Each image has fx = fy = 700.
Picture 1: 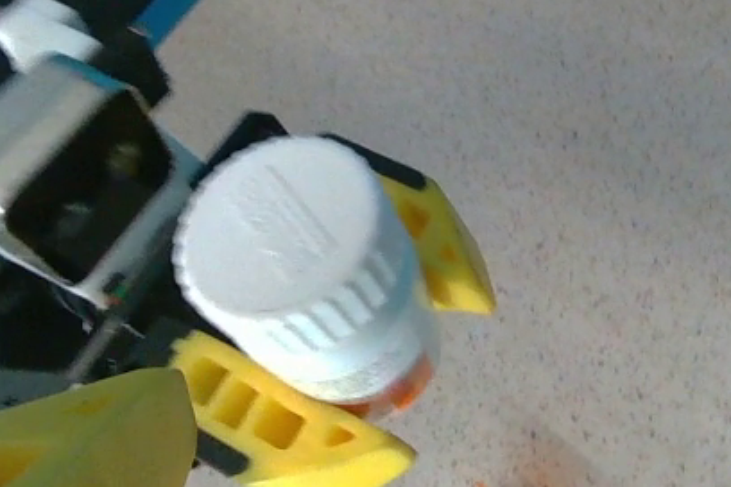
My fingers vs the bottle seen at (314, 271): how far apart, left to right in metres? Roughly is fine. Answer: The TCP must translate sideways to align with the bottle seen at (314, 271), by 0.03m to the left.
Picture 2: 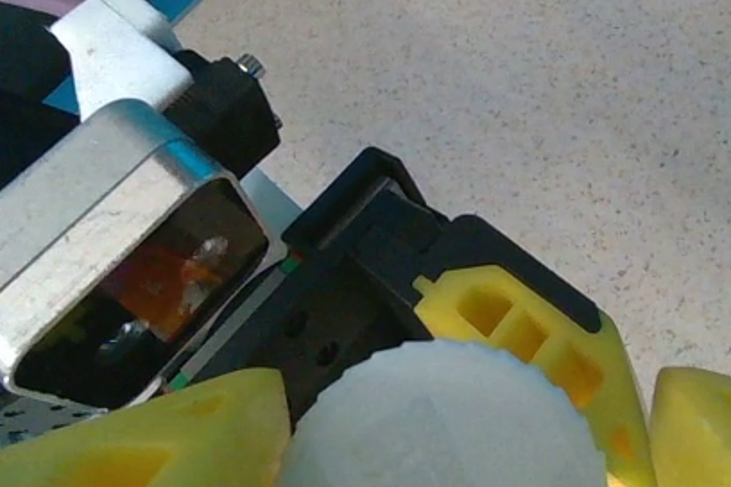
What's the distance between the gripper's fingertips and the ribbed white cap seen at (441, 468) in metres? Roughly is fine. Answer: The ribbed white cap seen at (441, 468) sits 0.02m from the gripper's fingertips.
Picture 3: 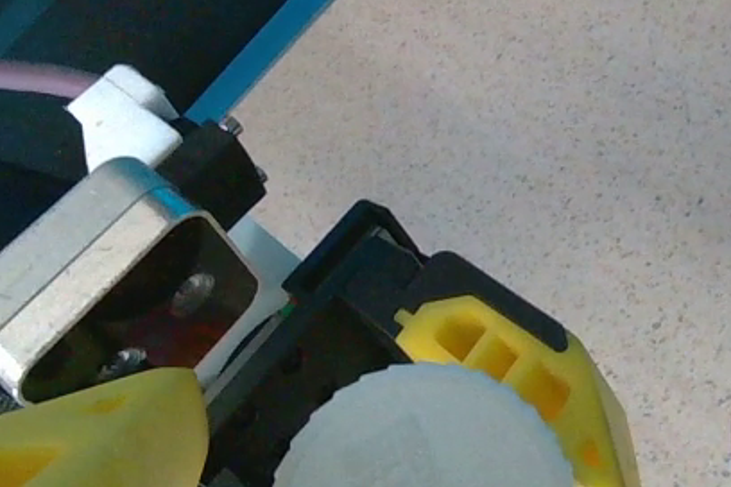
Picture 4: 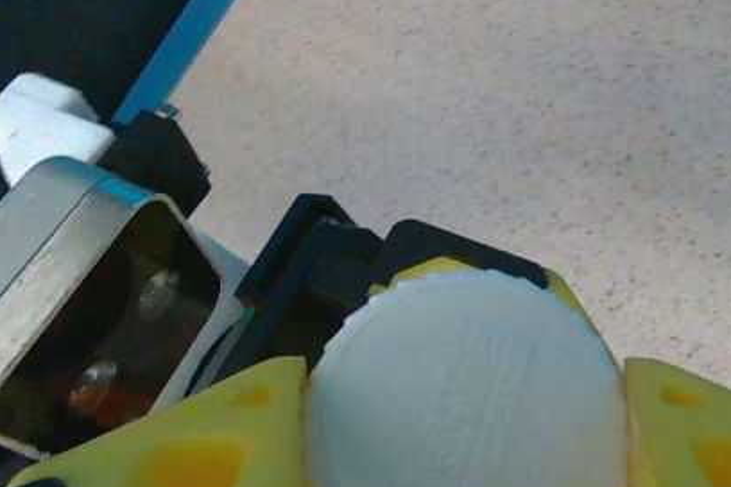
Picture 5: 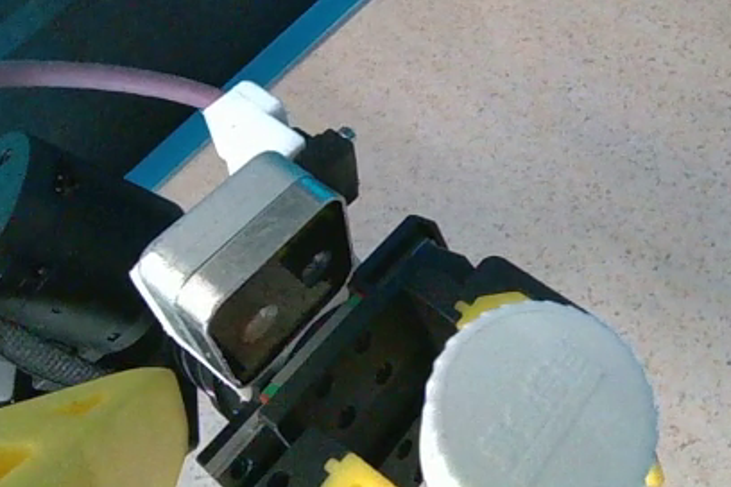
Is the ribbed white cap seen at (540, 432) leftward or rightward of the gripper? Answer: Relative to the gripper, the ribbed white cap seen at (540, 432) is on the right.
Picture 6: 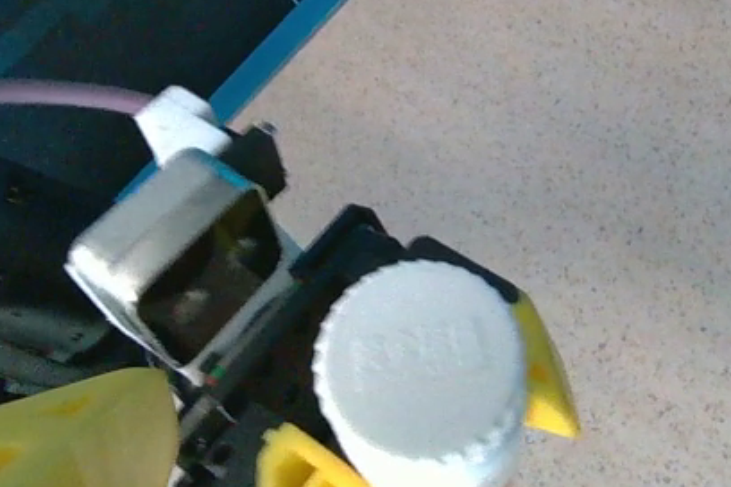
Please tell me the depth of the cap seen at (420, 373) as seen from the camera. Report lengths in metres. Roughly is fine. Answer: The cap seen at (420, 373) is at a depth of 0.13m.
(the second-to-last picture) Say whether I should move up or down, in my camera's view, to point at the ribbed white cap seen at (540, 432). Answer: To point straight at the ribbed white cap seen at (540, 432), the robot's hand shifts in its camera picture down.
